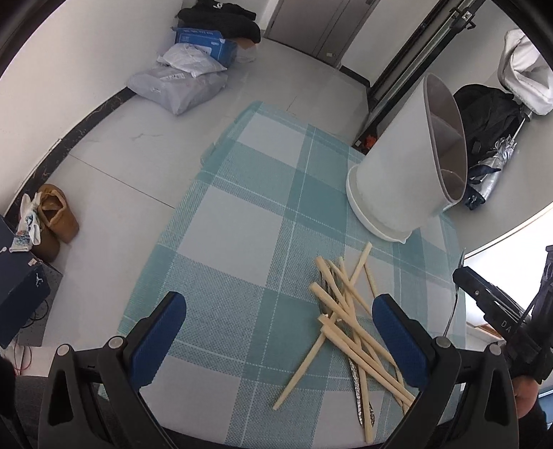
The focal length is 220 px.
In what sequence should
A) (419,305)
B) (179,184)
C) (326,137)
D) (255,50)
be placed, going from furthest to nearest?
(255,50)
(179,184)
(326,137)
(419,305)

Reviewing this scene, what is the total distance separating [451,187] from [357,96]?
1.84 metres

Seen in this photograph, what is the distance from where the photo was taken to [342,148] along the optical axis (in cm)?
30.4

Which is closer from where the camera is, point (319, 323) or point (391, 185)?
point (319, 323)

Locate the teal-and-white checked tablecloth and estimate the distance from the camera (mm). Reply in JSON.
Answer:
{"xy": [242, 240], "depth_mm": 179}

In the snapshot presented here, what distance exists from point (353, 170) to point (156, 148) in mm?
701

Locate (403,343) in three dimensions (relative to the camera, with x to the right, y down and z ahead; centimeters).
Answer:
(5.1, 4.7, 6.8)

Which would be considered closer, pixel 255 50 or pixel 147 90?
pixel 147 90

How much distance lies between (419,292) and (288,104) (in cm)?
114.2

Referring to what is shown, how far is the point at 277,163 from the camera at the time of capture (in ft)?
0.78

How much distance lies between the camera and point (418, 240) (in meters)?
0.27

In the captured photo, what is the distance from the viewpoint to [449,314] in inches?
9.11

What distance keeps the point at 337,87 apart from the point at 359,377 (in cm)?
191.0

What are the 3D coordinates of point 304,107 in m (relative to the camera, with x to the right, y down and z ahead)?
(0.156, -0.669, 1.129)

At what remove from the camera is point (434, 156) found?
0.14 m

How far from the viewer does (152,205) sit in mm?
586

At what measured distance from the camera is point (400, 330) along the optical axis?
7.3 cm

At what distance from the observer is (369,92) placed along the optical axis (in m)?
1.74
